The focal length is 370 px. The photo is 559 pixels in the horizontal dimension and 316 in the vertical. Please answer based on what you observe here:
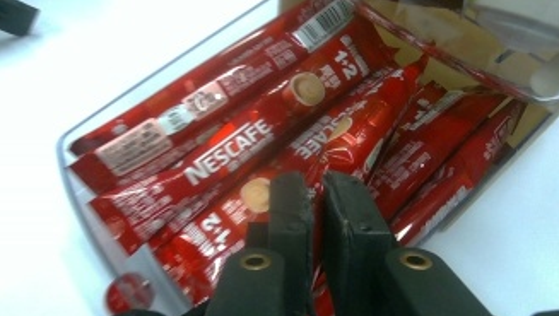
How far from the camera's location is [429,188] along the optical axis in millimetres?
135

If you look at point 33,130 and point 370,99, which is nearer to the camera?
point 370,99

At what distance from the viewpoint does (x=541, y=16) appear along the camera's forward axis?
0.322 feet

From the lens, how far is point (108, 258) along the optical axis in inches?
7.04

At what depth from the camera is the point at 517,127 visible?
0.485ft

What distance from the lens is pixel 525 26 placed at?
103 millimetres

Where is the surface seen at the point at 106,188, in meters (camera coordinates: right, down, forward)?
(-0.066, 0.012, 0.141)

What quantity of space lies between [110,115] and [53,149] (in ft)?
0.305

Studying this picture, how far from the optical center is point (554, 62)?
0.107 m

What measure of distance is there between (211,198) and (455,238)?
132 mm

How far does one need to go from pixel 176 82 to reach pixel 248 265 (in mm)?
105

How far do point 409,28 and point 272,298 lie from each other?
0.102 metres

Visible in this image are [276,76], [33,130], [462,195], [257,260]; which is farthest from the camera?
[33,130]

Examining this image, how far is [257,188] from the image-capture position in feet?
0.507

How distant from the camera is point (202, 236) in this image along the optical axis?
0.148 m

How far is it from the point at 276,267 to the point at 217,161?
0.083 m

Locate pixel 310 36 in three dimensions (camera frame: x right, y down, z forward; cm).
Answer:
(1.4, -5.4, 16.9)

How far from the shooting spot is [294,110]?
157 millimetres

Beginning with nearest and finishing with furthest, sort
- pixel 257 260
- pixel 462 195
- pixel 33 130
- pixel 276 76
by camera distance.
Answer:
pixel 257 260
pixel 462 195
pixel 276 76
pixel 33 130

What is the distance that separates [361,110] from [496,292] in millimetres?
123

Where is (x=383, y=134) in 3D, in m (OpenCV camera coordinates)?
(0.039, -0.009, 0.140)

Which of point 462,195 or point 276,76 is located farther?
point 276,76
